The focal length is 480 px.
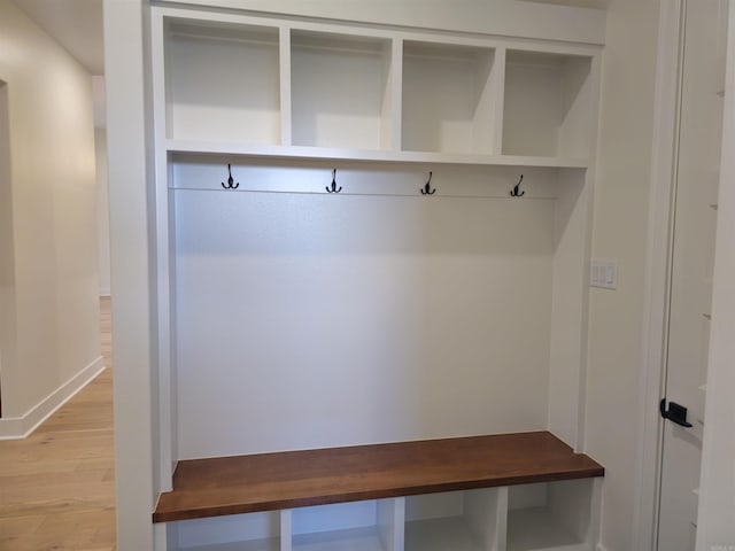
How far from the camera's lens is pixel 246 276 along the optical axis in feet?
6.56

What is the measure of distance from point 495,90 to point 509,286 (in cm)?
87

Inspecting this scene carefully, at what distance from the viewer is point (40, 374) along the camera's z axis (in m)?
3.34

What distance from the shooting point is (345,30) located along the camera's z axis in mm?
1787

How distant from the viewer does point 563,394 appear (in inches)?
86.3

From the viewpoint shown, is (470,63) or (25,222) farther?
(25,222)

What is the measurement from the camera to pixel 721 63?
143 centimetres

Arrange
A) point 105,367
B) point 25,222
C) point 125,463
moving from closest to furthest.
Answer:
point 125,463 < point 25,222 < point 105,367

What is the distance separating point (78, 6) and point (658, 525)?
3.93m

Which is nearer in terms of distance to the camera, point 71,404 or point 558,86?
point 558,86

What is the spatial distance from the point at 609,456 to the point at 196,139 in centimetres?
209

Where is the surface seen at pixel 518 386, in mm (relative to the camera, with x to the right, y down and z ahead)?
(723, 530, 2283)

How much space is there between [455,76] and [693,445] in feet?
5.53

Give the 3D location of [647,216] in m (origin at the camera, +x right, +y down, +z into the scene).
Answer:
(1.00, -0.21, 1.71)

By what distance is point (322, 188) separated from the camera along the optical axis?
2031mm

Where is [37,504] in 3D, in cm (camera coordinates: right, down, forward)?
(-164, 114, 237)

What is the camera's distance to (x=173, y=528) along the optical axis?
1.88m

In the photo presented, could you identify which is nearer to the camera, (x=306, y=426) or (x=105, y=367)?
(x=306, y=426)

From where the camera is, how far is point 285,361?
2.06 metres

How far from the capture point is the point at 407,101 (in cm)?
209

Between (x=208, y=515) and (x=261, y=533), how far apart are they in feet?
1.70

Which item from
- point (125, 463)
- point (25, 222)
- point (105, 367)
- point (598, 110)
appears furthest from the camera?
point (105, 367)

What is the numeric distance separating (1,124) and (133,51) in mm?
2080
